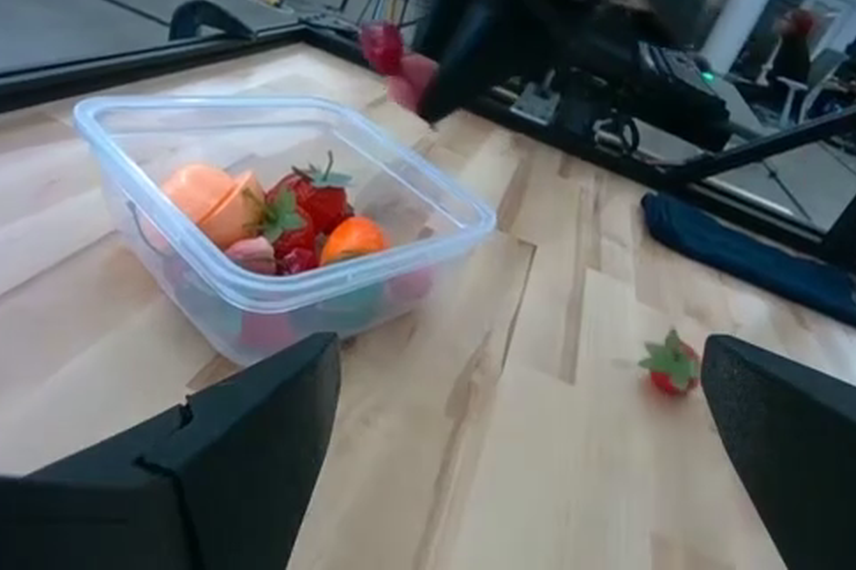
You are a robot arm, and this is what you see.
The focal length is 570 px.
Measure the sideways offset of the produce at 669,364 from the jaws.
Roughly 0.121 metres to the right for the produce at 669,364.

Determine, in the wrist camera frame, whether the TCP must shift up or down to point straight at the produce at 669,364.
Should be down.

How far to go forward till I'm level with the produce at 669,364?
0.239 metres along the approach axis.

